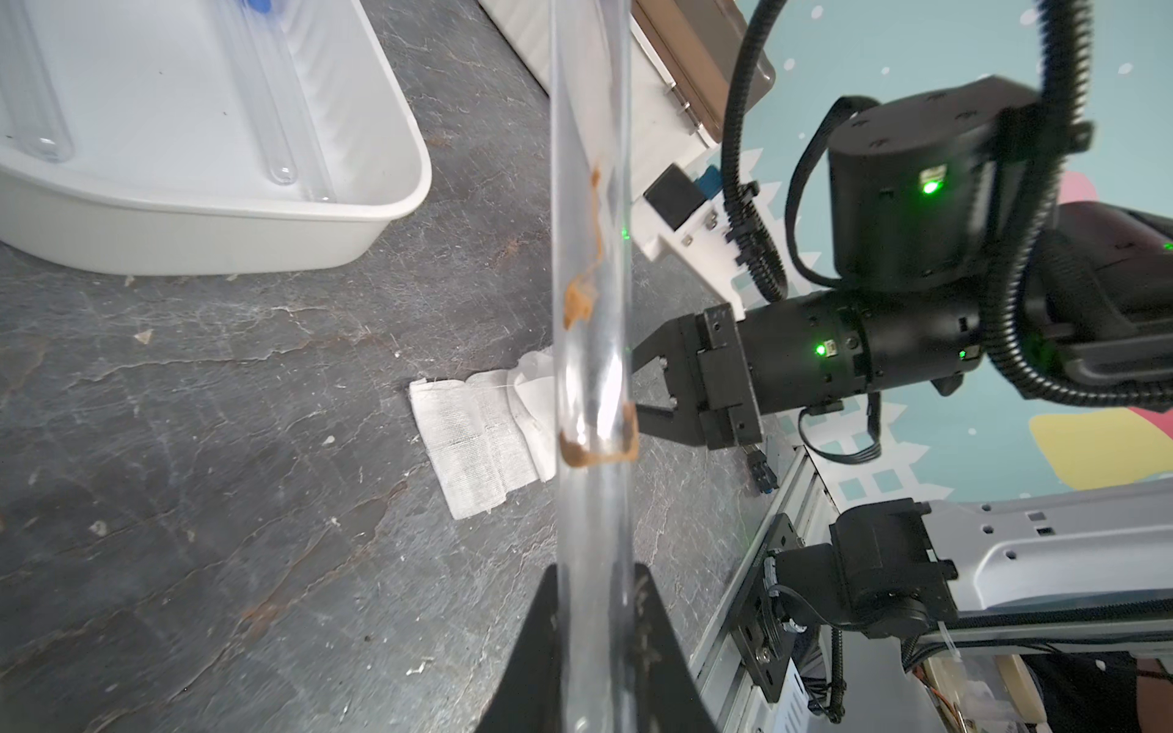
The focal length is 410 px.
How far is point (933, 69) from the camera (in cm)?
52.0
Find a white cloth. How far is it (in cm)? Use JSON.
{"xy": [482, 418], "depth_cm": 25.5}
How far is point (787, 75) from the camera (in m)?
0.616
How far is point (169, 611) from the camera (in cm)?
13.6
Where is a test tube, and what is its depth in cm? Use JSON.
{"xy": [266, 80], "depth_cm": 24.3}
